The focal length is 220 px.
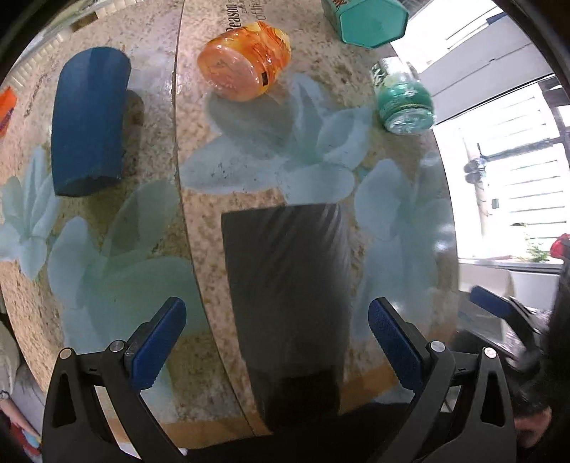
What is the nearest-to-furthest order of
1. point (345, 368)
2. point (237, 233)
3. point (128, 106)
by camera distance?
1. point (237, 233)
2. point (128, 106)
3. point (345, 368)

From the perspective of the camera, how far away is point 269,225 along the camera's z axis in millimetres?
105

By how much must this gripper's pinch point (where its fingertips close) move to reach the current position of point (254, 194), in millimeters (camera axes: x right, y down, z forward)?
(-21, -69, 42)

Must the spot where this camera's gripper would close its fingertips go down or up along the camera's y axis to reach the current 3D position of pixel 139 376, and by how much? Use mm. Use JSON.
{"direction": "down", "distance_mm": 16}

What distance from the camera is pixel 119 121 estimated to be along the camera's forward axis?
12.3 centimetres

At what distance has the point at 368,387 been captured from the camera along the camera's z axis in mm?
201

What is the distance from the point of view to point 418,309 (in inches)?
8.52

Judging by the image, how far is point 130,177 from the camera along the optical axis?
14.8cm

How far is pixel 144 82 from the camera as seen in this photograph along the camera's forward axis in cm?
14.6

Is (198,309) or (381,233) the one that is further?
(381,233)

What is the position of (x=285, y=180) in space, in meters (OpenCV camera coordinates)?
(0.004, -0.048, 0.178)

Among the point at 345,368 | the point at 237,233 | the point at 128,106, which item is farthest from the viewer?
the point at 345,368

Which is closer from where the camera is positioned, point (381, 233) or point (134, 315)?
point (134, 315)

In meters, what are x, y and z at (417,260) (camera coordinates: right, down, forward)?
(0.157, 0.026, 0.214)

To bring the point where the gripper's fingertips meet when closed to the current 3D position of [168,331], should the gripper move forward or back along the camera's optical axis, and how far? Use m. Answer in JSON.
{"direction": "back", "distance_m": 0.042}

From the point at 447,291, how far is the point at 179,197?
33.9 centimetres

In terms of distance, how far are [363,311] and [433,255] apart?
122mm

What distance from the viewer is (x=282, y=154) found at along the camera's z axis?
17.8cm

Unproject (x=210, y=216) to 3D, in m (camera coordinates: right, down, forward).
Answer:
(-0.054, -0.016, 0.165)

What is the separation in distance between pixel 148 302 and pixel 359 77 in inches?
12.80

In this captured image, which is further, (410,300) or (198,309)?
(410,300)

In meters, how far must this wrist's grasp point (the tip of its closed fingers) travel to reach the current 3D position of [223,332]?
0.074

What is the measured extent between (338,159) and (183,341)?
0.214 metres

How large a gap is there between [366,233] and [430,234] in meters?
0.102

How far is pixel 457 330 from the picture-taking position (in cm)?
24.5

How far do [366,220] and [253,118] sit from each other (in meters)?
0.140

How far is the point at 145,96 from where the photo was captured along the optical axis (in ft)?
0.483
